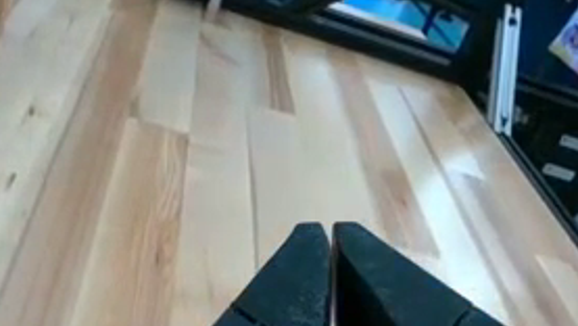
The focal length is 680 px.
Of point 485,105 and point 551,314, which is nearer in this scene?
point 551,314

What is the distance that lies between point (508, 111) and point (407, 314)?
0.715 metres

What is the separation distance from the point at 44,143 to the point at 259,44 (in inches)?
13.76

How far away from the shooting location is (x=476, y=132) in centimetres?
73.7

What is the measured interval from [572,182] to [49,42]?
26.91 inches

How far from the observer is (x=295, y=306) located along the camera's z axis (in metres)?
0.075

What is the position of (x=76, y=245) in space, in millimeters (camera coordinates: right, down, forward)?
(-113, 44, 357)

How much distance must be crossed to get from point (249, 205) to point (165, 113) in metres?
0.116

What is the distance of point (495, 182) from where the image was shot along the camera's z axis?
0.636 meters

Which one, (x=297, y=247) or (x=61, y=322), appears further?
(x=61, y=322)

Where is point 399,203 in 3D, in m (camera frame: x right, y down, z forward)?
(0.086, 0.031, 0.535)

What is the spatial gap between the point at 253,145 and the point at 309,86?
0.554 feet

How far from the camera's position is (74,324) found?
12.23 inches

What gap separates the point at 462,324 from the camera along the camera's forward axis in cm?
7.1

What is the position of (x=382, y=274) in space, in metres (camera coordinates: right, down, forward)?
(0.012, 0.014, 0.085)

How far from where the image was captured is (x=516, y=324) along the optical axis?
44.7cm

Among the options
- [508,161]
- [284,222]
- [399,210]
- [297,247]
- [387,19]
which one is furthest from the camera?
[387,19]

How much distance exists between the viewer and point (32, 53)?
20.60 inches

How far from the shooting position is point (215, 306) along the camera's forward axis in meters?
0.358

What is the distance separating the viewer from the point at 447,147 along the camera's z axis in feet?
2.202

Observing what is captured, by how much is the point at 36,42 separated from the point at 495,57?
1.615 feet

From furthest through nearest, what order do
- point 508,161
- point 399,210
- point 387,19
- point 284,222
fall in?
1. point 387,19
2. point 508,161
3. point 399,210
4. point 284,222
